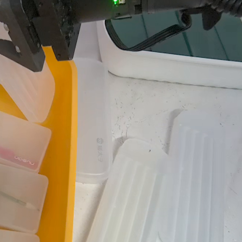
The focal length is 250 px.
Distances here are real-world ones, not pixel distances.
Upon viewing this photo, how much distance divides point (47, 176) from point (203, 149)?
261 millimetres

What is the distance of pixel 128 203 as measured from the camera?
35.1 centimetres

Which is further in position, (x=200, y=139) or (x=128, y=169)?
(x=200, y=139)

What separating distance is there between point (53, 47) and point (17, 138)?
0.559 feet

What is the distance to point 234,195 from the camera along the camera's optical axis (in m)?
0.419

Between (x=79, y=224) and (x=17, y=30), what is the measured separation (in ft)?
0.764

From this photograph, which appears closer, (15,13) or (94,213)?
(15,13)

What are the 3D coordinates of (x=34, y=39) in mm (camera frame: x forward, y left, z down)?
(193, 69, -62)

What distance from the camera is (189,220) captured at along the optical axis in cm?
37.0

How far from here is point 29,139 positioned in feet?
1.082

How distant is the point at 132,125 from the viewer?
429 mm

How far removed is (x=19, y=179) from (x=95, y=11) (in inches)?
8.15

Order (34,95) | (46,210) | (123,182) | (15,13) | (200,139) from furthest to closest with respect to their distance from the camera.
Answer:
(200,139)
(123,182)
(34,95)
(46,210)
(15,13)

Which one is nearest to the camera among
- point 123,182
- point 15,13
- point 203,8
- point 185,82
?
point 15,13

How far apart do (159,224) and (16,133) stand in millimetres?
227

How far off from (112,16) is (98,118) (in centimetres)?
22.3

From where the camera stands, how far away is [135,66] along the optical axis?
45.0 cm

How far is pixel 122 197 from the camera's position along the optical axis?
0.353m

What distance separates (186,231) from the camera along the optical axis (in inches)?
14.19

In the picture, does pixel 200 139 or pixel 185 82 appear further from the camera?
pixel 185 82

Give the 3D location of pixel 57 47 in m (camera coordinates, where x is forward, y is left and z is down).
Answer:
(0.201, 0.052, -0.056)

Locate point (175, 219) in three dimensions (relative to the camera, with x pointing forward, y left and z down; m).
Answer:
(0.364, -0.069, 0.126)

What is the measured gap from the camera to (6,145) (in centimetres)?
31.0
